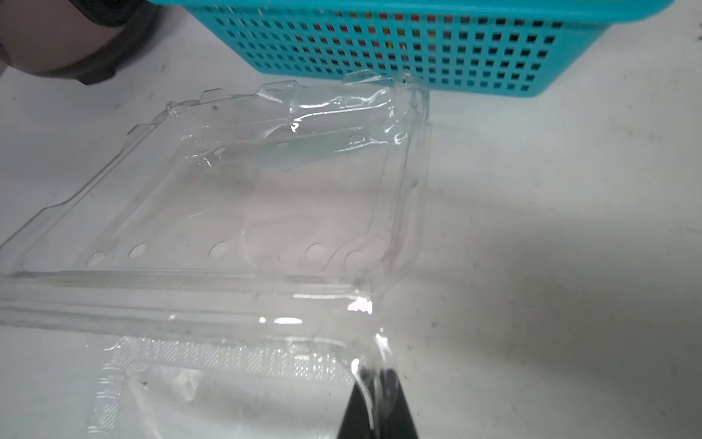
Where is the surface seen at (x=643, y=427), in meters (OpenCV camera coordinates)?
(0.172, 0.114, 0.165)

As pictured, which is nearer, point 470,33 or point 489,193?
point 470,33

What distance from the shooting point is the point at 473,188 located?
9.19 inches

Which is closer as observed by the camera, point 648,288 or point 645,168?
point 648,288

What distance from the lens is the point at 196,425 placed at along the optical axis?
0.221 m

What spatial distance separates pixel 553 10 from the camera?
147 millimetres

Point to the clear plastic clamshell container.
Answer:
(209,225)

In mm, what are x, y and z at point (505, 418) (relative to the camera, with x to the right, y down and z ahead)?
(97, 115, 183)

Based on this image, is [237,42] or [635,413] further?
[237,42]

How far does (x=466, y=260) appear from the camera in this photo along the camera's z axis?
0.218m

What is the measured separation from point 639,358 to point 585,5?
7.69 inches

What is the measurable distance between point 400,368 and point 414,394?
0.66 inches

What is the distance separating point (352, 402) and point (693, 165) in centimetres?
29.2

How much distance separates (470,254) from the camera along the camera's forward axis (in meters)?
0.218

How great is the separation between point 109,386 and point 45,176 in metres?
0.228

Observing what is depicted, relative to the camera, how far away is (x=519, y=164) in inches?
9.10

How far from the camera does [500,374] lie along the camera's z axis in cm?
19.1

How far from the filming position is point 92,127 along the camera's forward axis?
1.153ft
